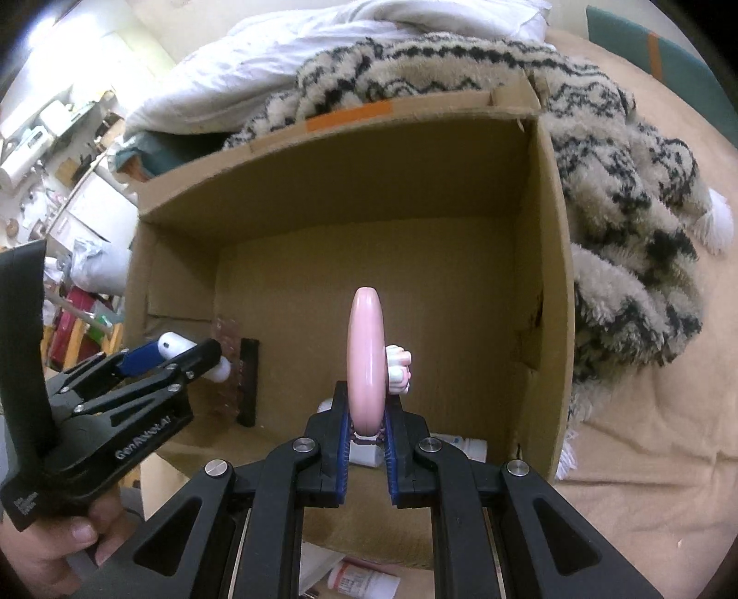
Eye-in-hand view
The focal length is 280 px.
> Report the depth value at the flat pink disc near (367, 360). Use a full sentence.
Looking through the camera, the flat pink disc near (367, 360) is about 9.6 cm away.
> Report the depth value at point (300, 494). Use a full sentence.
Looking through the camera, point (300, 494) is about 6.2 cm away.
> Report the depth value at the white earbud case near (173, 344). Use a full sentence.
Looking through the camera, the white earbud case near (173, 344) is about 16.0 cm away.
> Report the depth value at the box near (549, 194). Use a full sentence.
Looking through the camera, the box near (549, 194) is about 7.9 cm away.
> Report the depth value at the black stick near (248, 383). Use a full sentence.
Looking through the camera, the black stick near (248, 383) is about 23.0 cm away.
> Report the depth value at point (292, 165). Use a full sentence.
Looking through the camera, point (292, 165) is about 12.8 cm away.
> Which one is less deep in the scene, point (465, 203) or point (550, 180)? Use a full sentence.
Out of point (465, 203) and point (550, 180), closest to the camera is point (550, 180).
